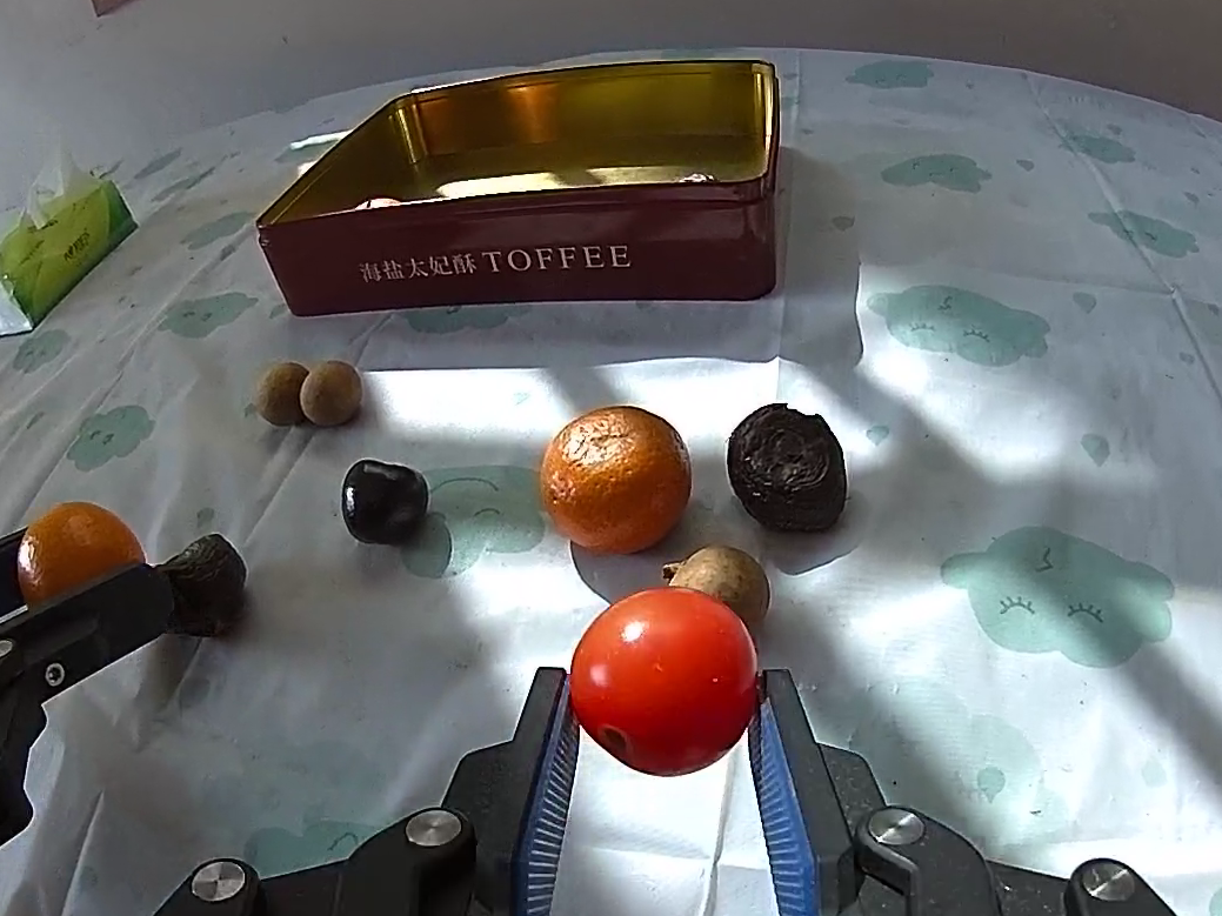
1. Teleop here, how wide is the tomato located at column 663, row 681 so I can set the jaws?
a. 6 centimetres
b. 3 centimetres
b. 3 centimetres
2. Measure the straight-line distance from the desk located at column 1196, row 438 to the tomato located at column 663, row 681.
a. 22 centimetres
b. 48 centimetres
a. 22 centimetres
